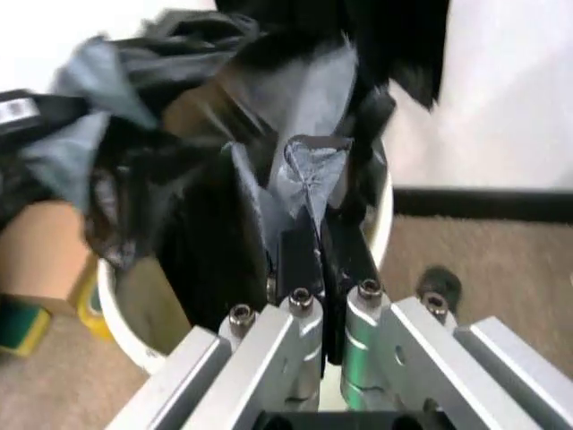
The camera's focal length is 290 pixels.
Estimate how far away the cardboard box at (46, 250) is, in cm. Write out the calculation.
True size: about 23.3 cm
Edges: (46, 202), (46, 309)
Apparent size = 309 - 202 = 107 px
Depth = focal length * true size / apparent size = 290 * 23.3 / 107 = 63.1 cm
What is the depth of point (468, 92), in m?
0.40
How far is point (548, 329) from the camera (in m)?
0.41
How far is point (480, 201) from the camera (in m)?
0.50
